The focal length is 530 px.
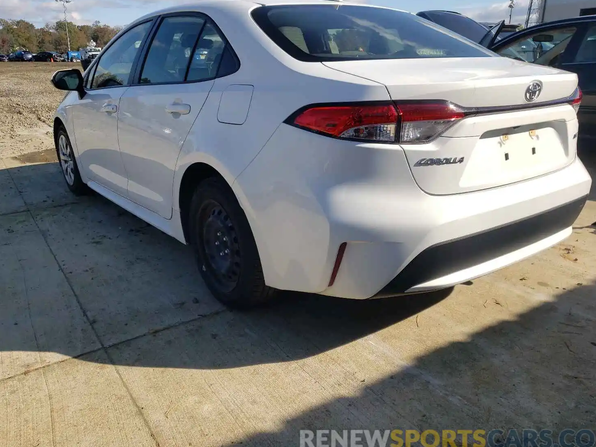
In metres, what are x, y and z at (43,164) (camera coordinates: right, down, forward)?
(-3.22, -0.75, 6.82)

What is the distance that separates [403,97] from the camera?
2095mm

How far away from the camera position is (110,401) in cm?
231

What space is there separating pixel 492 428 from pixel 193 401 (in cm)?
123

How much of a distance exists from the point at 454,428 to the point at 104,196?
334 cm

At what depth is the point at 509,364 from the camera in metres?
2.47

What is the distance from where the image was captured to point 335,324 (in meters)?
2.88

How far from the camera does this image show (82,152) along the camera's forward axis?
4667mm

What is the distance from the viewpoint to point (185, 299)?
320cm

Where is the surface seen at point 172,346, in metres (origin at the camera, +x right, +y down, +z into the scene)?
(-0.64, 0.62, 2.71)

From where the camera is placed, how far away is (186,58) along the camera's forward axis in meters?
3.15

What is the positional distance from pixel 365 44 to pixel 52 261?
2.59 m

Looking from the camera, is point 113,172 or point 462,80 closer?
point 462,80

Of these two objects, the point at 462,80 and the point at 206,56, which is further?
the point at 206,56

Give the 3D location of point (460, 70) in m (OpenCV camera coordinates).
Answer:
(0.73, -0.69, 2.38)

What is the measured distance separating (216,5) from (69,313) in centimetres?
194

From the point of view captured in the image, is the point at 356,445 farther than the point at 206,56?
No

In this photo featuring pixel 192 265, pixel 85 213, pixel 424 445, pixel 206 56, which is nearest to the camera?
pixel 424 445

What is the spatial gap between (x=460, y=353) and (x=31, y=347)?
7.04 ft

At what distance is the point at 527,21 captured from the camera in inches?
2079

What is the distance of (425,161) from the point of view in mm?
2151

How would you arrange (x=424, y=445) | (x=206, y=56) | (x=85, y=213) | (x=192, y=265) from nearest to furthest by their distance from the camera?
(x=424, y=445) < (x=206, y=56) < (x=192, y=265) < (x=85, y=213)

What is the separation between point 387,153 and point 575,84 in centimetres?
129
